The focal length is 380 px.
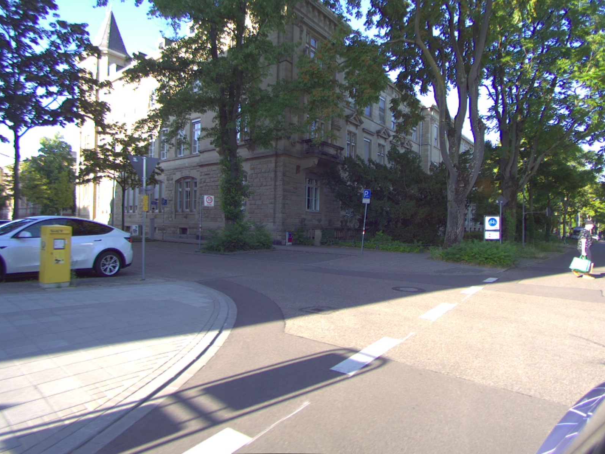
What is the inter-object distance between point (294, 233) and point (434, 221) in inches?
353

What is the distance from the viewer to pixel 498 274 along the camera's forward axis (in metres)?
13.1

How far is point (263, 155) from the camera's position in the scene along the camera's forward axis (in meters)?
25.6

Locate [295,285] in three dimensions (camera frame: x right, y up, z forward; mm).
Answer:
(-177, -1401, 9443)

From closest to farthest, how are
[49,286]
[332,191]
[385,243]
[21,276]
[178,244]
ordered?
[49,286] < [21,276] < [385,243] < [178,244] < [332,191]

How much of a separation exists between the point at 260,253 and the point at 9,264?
1171cm

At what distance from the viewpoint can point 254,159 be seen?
26.3 metres

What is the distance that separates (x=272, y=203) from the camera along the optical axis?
25.2 metres

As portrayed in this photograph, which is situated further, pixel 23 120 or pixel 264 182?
pixel 264 182

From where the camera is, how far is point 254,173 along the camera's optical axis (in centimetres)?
2625

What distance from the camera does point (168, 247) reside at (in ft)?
74.0

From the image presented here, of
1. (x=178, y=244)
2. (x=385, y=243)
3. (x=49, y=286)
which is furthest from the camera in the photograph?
(x=178, y=244)

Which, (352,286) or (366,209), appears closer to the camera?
(352,286)

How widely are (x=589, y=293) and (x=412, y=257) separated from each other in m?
8.64

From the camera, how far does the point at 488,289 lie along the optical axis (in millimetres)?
9269

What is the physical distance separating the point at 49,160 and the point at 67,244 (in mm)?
60468

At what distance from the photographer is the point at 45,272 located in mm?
7668

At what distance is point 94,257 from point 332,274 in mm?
6852

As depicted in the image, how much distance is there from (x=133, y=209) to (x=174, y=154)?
8.61 metres

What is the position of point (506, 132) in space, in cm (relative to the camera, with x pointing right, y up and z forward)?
(1382, 621, 2639)

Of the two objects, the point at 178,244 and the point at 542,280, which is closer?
the point at 542,280

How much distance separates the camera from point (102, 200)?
42156mm

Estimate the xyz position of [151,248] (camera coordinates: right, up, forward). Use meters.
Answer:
(-8.82, -1.21, 21.44)
